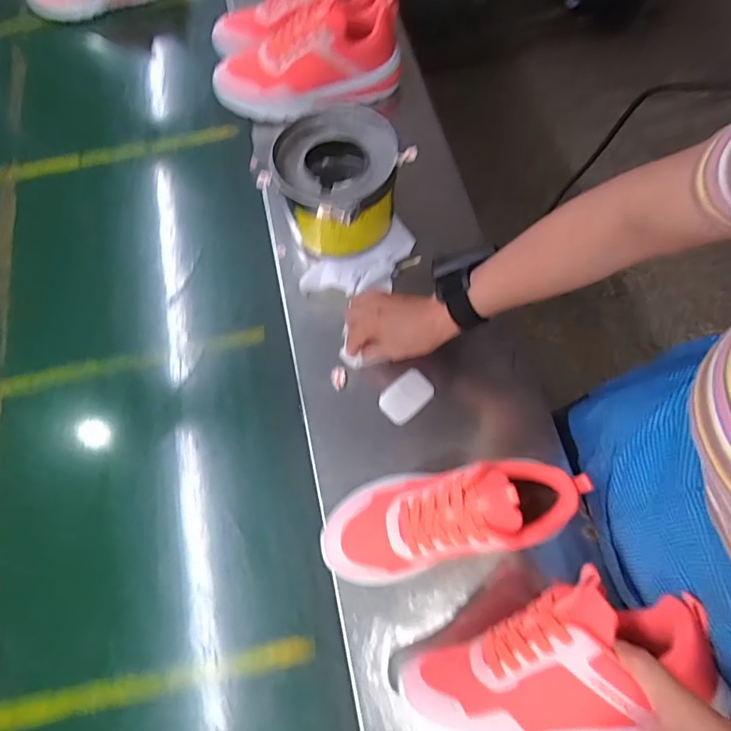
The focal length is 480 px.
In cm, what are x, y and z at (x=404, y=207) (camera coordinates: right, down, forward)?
(6.5, -26.9, 81.6)

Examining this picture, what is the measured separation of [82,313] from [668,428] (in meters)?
0.71

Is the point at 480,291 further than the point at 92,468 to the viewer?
No

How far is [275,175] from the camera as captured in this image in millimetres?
515

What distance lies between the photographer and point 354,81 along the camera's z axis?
0.67 m

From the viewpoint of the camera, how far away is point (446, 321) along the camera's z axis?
1.524 feet

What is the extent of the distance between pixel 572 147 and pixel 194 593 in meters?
1.71

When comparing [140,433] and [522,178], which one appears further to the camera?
[522,178]

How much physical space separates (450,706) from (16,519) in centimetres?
49.1

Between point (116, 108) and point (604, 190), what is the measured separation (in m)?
0.84

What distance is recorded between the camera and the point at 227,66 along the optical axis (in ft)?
2.15

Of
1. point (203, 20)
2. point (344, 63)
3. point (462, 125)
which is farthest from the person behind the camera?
point (462, 125)

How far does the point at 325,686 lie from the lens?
18.88 inches

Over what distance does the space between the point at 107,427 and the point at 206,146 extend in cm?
43.3

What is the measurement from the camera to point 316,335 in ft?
1.89

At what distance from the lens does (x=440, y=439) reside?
0.54 m

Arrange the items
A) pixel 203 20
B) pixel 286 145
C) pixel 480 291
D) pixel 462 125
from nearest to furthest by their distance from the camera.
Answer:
pixel 480 291 < pixel 286 145 < pixel 203 20 < pixel 462 125

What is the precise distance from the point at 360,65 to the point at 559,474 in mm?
583

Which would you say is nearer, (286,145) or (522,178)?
(286,145)

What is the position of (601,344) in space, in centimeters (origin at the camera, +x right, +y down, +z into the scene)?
(66.1, -6.1, 137.6)

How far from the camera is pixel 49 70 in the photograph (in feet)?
2.52

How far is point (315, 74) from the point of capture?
25.40 inches

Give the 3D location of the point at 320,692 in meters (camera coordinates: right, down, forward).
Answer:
(-0.045, 0.320, 0.478)
